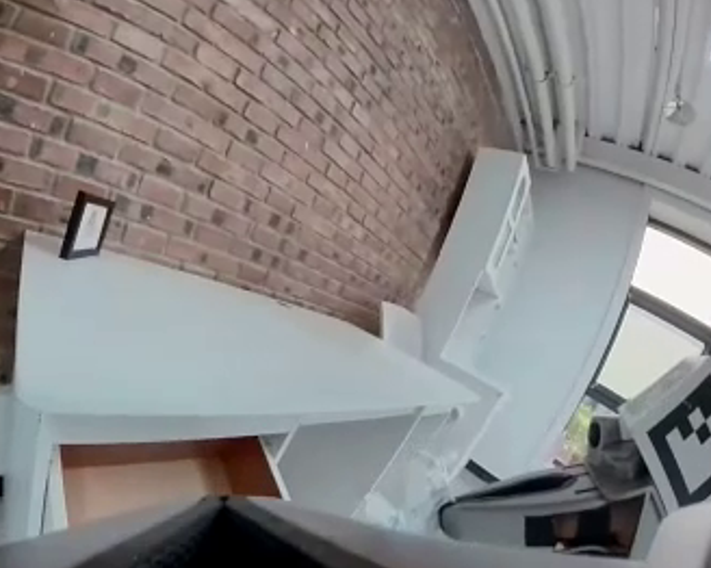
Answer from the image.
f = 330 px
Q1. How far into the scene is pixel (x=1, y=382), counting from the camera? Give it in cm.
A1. 43.4 centimetres

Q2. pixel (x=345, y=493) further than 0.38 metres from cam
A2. yes

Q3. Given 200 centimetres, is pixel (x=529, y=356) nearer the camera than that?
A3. no

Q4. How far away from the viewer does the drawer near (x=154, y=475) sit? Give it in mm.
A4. 332 millimetres

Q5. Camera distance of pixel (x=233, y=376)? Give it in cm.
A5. 29.3 centimetres

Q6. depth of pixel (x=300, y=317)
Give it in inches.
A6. 37.6 inches

